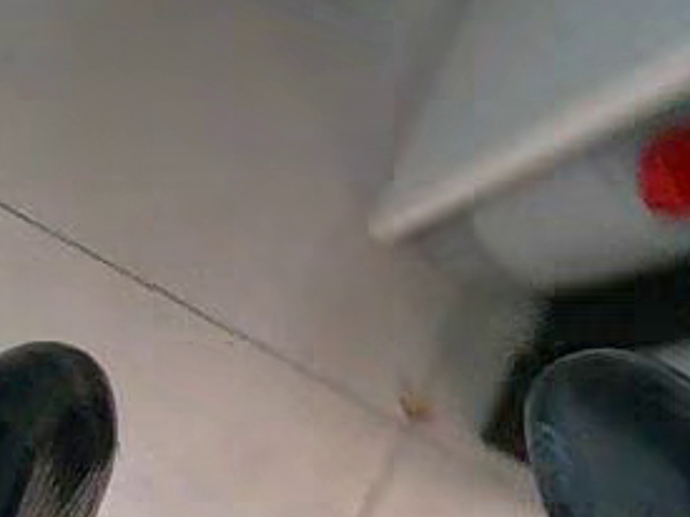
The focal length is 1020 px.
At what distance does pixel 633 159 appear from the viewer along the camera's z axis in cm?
50.3

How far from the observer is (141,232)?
682mm

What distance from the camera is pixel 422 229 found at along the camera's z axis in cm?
70.8

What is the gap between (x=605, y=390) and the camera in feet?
0.308

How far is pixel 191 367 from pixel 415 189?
0.192 m

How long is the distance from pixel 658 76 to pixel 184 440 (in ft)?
1.321

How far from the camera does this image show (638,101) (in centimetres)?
42.7

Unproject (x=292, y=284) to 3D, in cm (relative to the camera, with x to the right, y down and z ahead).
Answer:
(-3.9, 1.9, 70.4)

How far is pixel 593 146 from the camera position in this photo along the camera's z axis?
502 mm

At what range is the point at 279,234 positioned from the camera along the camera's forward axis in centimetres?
71.0

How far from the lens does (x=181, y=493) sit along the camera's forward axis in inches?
26.36

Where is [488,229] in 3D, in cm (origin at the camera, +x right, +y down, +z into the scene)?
(8.9, -1.8, 66.3)

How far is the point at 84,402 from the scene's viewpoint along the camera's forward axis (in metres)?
0.088

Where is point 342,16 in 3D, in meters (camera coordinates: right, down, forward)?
(-0.004, -0.178, 0.753)
